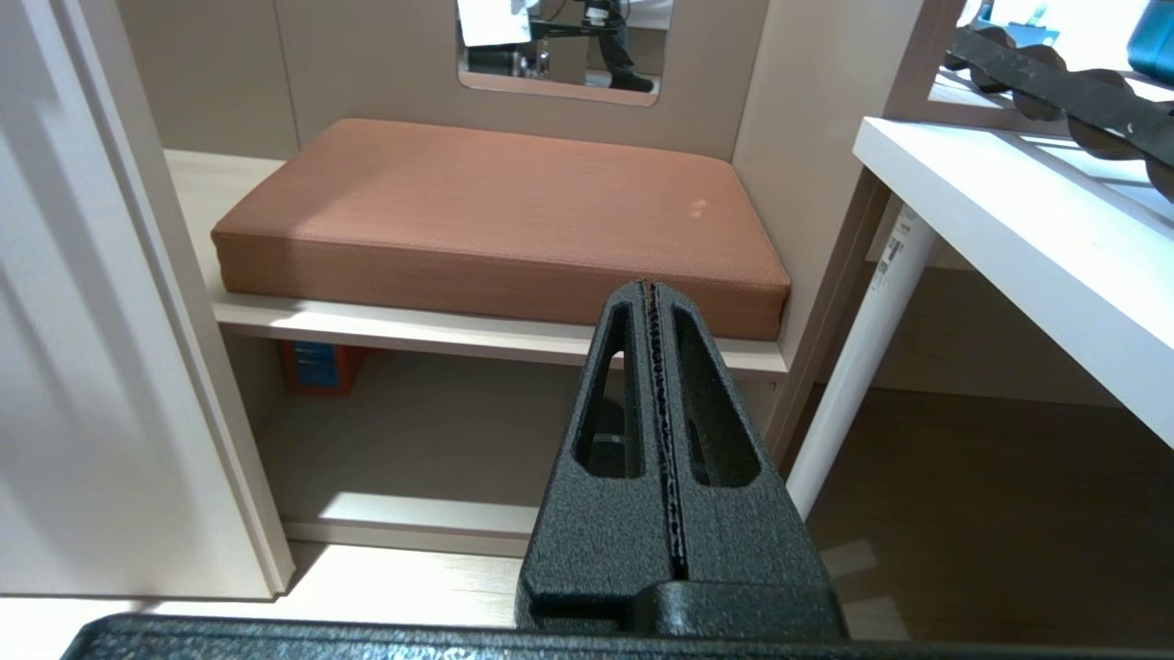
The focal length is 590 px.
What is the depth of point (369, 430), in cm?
100.5
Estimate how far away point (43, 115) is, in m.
0.46
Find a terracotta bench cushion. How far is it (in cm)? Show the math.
Location: (496, 210)
Edge pixels: (242, 200), (774, 249)
Span in the image = √((774 - 242)² + (249 - 200)²) = 534 px
True span ≈ 65.6 cm
Distance from the camera = focal length × true span / span in the image = 590 × 65.6 / 534 = 72.5 cm
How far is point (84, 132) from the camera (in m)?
0.47
